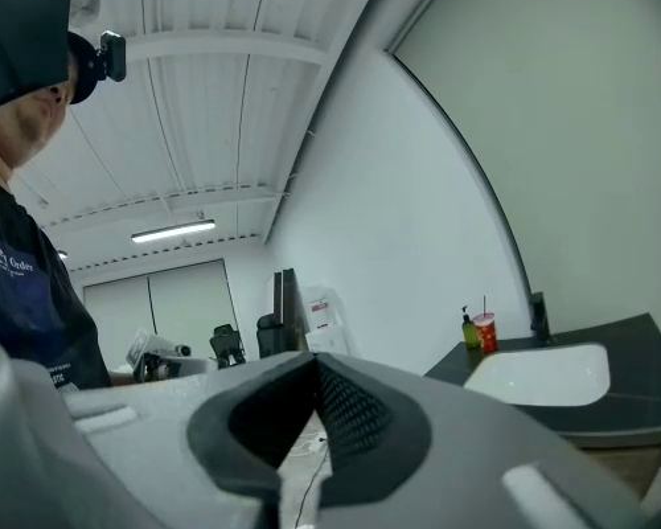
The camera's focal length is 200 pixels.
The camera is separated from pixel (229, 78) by 103 centimetres.
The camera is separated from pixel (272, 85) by 123 centimetres.
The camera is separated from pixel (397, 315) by 129 centimetres.
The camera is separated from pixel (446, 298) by 96 centimetres.
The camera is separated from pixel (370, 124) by 111 centimetres.
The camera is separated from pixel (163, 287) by 326 centimetres.
